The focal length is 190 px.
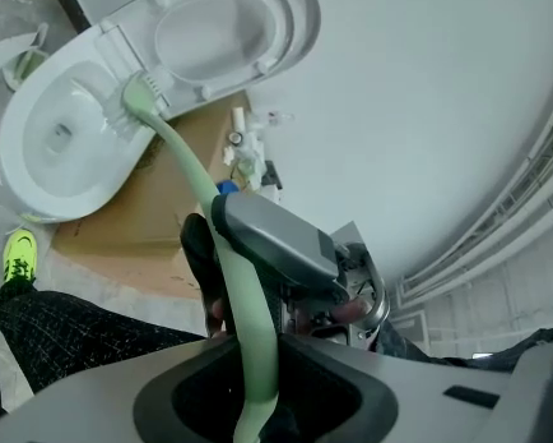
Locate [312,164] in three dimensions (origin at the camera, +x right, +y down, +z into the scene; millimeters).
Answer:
(228, -360, 1187)

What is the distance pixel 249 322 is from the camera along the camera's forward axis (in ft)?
0.302

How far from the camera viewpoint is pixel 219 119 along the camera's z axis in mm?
623

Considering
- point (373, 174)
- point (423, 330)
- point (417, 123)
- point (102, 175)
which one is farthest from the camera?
point (423, 330)

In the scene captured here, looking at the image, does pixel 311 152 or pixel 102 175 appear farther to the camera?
pixel 311 152

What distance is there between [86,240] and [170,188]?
35.9 cm

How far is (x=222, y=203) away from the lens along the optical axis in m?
0.107

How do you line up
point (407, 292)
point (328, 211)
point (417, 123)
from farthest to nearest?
point (407, 292) > point (328, 211) > point (417, 123)

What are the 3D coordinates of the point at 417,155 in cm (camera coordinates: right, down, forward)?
(94.2, -45.6, 112.9)

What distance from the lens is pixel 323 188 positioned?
136.0 centimetres

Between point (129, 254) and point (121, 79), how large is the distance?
0.526 metres

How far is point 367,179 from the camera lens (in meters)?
1.304

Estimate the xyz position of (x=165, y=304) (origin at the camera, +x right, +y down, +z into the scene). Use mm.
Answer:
(-737, 544, 1087)

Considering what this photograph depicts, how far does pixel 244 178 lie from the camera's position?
2.680 ft

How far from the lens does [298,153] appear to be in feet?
3.693

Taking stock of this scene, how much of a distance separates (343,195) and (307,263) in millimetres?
1423

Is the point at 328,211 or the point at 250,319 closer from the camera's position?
the point at 250,319

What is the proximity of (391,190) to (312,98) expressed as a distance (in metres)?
0.943

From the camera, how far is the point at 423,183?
1317 mm

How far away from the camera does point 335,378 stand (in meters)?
0.059

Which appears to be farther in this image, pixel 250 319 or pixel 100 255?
pixel 100 255

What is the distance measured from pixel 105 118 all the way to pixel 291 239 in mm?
800

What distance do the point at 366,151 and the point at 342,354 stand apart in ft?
4.174
